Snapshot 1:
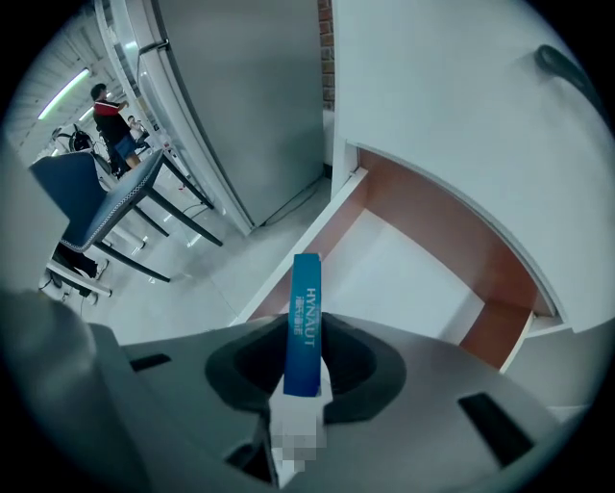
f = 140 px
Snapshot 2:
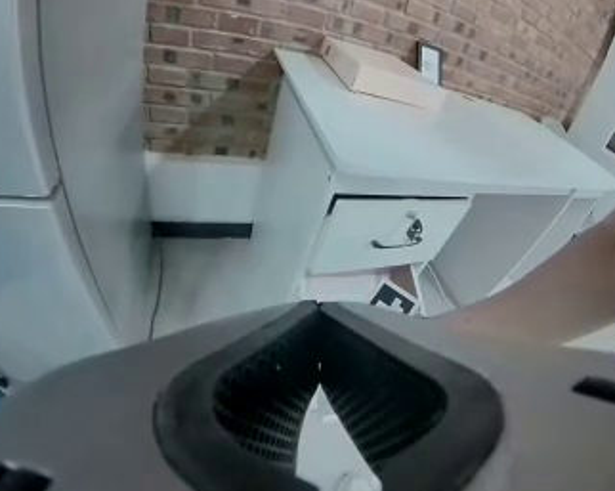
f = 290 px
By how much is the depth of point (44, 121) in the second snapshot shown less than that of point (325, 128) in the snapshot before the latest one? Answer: 0.36 m
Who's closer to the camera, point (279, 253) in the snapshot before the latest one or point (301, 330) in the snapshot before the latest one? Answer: point (301, 330) in the snapshot before the latest one
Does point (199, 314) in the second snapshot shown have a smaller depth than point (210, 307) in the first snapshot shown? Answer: no
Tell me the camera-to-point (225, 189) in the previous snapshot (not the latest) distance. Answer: 0.40 m
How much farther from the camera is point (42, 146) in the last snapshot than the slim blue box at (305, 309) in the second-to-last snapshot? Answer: 0.12 m
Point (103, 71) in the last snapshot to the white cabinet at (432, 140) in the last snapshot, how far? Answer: 0.58 m
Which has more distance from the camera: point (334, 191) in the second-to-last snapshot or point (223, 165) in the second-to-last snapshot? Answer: point (223, 165) in the second-to-last snapshot
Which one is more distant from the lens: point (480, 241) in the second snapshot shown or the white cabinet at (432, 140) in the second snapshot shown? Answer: point (480, 241) in the second snapshot shown
